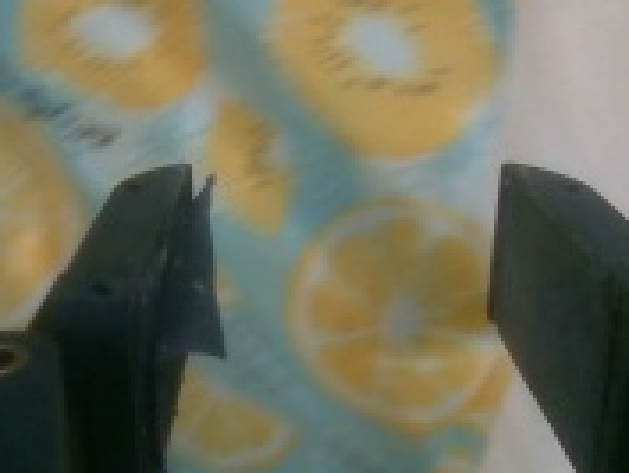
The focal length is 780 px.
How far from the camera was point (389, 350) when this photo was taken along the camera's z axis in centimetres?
15.4

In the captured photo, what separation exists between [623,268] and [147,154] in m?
0.109

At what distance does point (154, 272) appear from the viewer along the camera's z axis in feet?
0.255

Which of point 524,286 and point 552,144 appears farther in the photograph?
point 552,144

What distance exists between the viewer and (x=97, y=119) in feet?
0.535

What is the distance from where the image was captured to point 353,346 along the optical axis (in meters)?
0.155

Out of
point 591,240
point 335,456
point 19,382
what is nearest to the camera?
point 19,382

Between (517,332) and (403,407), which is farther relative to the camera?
(403,407)

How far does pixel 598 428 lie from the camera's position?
7.9cm

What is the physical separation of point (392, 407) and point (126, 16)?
0.103 m

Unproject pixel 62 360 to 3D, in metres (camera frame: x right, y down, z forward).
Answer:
(-0.023, 0.011, 0.070)

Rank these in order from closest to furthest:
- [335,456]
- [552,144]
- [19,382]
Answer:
[19,382]
[335,456]
[552,144]

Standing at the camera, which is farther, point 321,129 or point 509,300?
point 321,129

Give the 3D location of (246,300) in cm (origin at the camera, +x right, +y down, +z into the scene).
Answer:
(-1.4, 1.3, 15.9)

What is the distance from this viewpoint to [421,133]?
6.01 inches

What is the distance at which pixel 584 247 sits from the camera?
8.3cm

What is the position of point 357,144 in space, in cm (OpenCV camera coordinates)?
(0.8, -1.9, 15.6)

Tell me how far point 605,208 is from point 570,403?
2.3cm

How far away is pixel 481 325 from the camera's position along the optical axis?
15.6 cm

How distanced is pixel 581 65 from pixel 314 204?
9.2 cm

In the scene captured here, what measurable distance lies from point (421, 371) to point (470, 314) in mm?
15

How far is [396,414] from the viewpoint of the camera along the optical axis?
15.2cm

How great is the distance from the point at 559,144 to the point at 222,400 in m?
0.106
